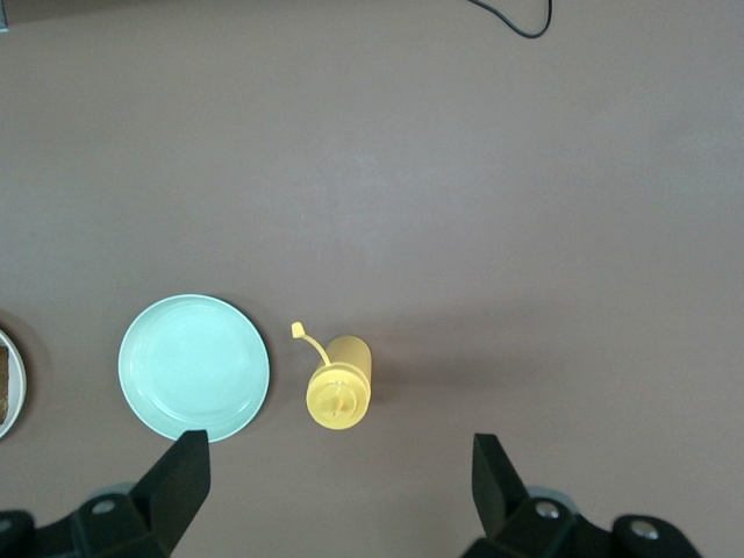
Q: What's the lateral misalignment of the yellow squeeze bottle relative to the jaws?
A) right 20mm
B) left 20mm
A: B
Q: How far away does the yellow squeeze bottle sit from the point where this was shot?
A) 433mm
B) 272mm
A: A
